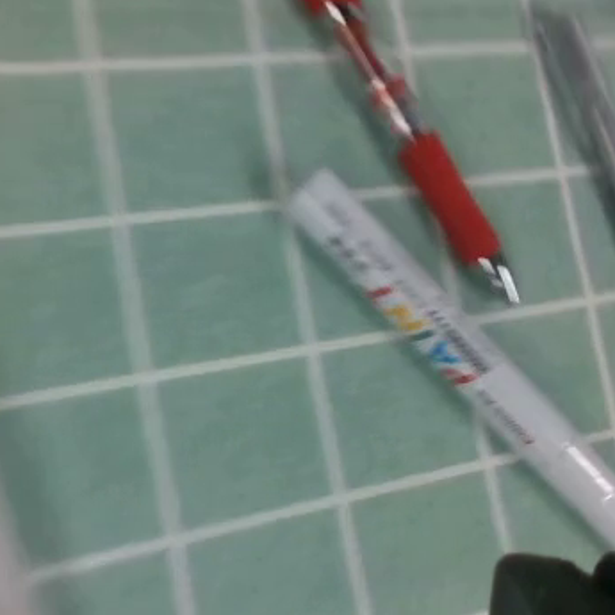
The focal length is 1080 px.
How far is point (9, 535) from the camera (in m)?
0.222
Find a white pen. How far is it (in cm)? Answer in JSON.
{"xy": [380, 268], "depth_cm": 25.2}
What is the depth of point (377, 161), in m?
0.271
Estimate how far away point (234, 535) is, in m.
0.241
